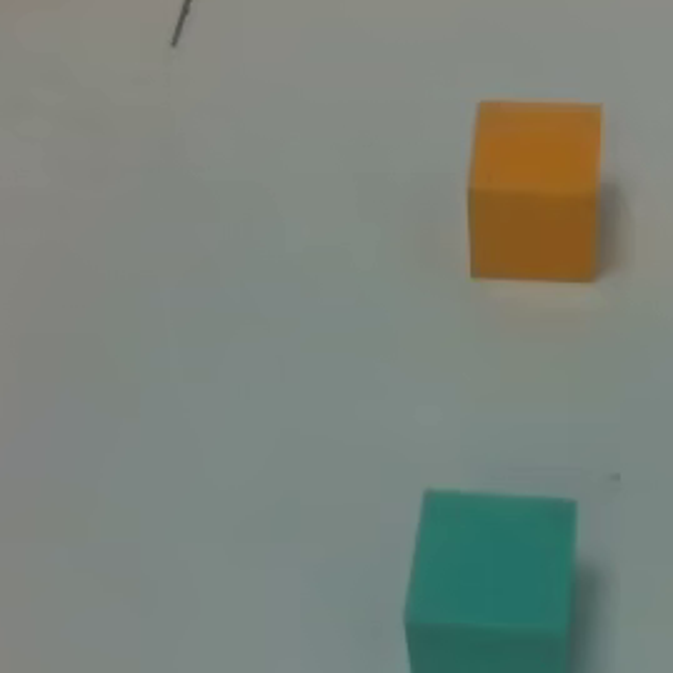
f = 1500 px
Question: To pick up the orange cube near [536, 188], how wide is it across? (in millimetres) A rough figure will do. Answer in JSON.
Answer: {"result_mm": 39}

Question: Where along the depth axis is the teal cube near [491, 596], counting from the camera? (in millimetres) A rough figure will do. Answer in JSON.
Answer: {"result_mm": 370}

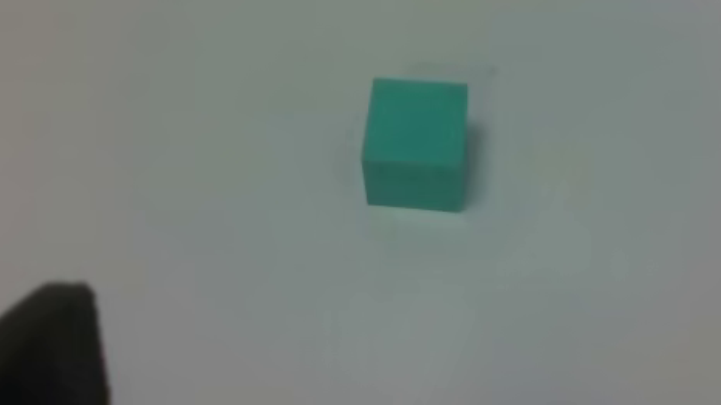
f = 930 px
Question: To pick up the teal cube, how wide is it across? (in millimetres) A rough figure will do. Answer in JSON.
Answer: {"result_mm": 41}

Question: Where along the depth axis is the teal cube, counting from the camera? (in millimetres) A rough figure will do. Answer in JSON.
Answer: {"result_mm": 369}

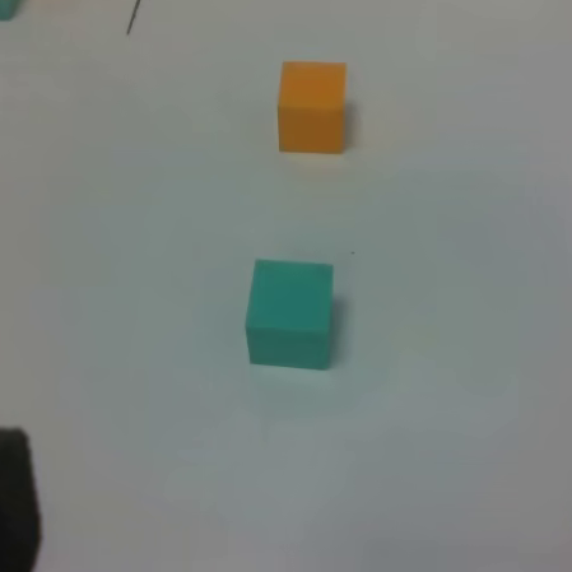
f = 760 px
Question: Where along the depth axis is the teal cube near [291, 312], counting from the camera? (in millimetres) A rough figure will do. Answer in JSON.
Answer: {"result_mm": 370}

